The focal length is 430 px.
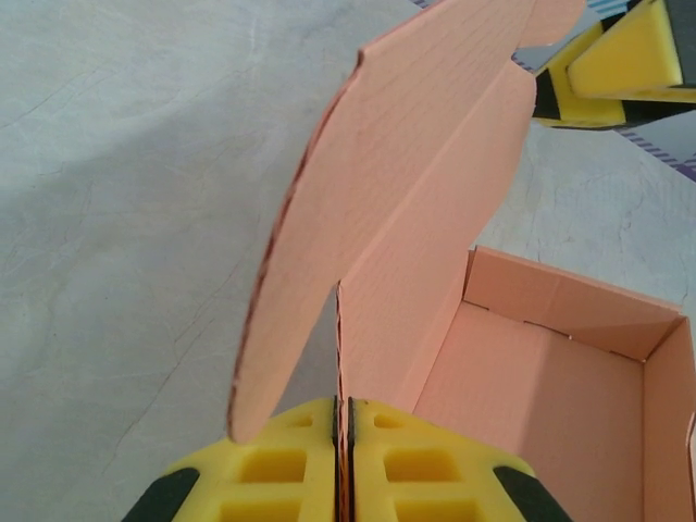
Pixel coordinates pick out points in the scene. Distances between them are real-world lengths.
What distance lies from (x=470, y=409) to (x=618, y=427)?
75 millimetres

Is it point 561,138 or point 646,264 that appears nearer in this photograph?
point 646,264

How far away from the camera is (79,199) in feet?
0.702

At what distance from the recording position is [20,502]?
141 mm

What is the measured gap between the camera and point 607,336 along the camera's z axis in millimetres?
230

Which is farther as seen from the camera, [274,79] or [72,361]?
[274,79]

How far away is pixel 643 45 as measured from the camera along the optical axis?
6.73 inches

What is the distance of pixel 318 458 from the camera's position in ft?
0.214

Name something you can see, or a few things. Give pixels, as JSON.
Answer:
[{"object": "paper box", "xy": [435, 218]}]

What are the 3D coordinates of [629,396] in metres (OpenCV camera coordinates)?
(0.150, 0.070, 0.220)

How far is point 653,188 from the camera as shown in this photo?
1.477ft

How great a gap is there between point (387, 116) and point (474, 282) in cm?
18.5

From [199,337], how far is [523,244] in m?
0.239

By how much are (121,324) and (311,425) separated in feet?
0.466

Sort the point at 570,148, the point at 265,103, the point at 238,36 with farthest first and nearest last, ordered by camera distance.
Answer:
the point at 570,148, the point at 238,36, the point at 265,103

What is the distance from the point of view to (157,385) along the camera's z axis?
0.176 metres

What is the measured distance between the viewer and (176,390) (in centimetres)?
17.7

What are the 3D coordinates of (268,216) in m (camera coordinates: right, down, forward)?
(-0.043, -0.026, 0.249)
